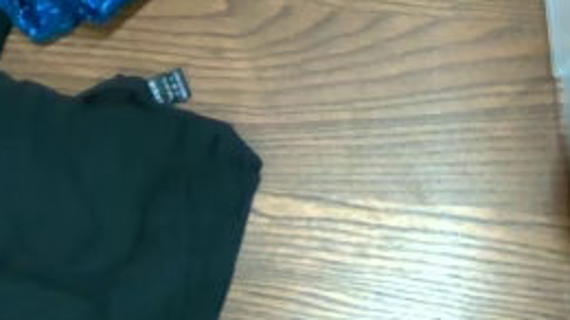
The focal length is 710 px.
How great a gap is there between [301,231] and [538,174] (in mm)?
142

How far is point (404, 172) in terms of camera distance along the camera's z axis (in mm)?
414

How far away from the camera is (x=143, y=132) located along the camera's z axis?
395mm

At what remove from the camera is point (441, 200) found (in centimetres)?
40.9

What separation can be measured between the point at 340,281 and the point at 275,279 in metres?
0.036

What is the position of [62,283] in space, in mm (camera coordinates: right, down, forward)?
(-116, 64, 382)

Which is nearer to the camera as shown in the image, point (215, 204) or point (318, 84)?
point (215, 204)

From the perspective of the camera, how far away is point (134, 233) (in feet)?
1.277

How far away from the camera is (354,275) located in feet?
1.307

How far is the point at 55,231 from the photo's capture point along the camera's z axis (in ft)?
1.277

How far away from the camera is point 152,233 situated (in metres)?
0.389

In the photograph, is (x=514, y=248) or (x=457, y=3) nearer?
(x=514, y=248)

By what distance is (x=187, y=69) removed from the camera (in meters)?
0.432

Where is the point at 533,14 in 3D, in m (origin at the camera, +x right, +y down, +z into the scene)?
(0.158, -0.092, 0.440)

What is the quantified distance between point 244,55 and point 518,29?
0.565 ft

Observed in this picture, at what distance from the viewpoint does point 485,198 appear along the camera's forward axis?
1.342 ft

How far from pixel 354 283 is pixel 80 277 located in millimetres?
146

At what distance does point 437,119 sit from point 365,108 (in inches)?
1.71

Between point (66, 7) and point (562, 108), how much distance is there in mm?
302

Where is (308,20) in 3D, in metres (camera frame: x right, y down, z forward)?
(0.015, -0.087, 0.440)

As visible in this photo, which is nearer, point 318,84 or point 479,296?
point 479,296
